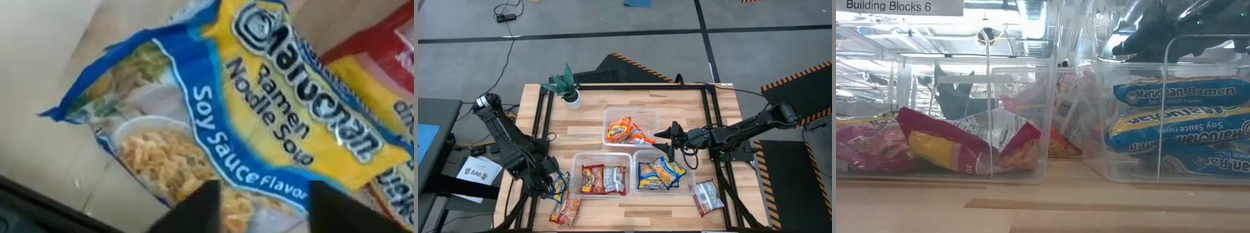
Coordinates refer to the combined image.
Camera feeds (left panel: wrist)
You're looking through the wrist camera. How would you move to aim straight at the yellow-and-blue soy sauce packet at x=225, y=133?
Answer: 1.2 cm to the left and 0.4 cm up
